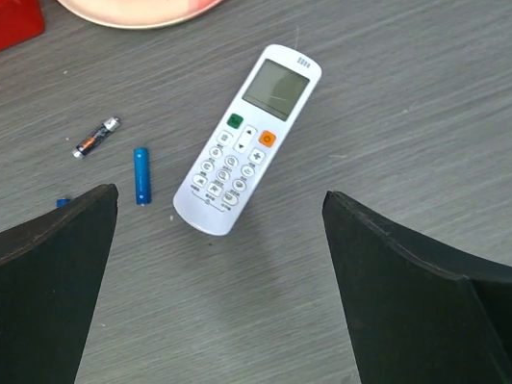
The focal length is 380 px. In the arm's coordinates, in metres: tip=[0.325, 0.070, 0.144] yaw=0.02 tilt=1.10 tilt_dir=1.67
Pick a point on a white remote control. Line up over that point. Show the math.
White remote control: at (217, 189)
Spot straight below the gripper: (249, 215)
Error right in the image ≈ -0.019 m
Error up in the image ≈ 0.017 m
Image right, in the arm's axes = (cos(yaw), sin(yaw)) = (cos(0.02), sin(0.02)) = (1.000, 0.020)
Image up, in the arm's axes = (-sin(yaw), cos(yaw)) = (-0.020, 1.000)
Move = error right × image right + error up × image up = -0.019 × (1.000, 0.020) + 0.017 × (-0.020, 1.000) = (-0.019, 0.017) m
Goal = tip + move = (0.325, 0.070) + (-0.019, 0.017) = (0.306, 0.087) m
Length of the move = √((-0.019)² + 0.017²) = 0.025 m
Lined up to begin with (within 0.02 m)? 0.025 ≥ 0.02, so no
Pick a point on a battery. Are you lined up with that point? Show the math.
Battery: at (107, 128)
Spot straight below the gripper: (249, 215)
Error right in the image ≈ -0.107 m
Error up in the image ≈ 0.066 m
Image right, in the arm's axes = (cos(yaw), sin(yaw)) = (cos(0.02), sin(0.02)) = (1.000, 0.020)
Image up, in the arm's axes = (-sin(yaw), cos(yaw)) = (-0.020, 1.000)
Move = error right × image right + error up × image up = -0.107 × (1.000, 0.020) + 0.066 × (-0.020, 1.000) = (-0.108, 0.064) m
Goal = tip + move = (0.325, 0.070) + (-0.108, 0.064) = (0.217, 0.134) m
Length of the move = √((-0.108)² + 0.064²) = 0.126 m
Lined up (within 0.02 m)? 0.126 ≥ 0.02, so no
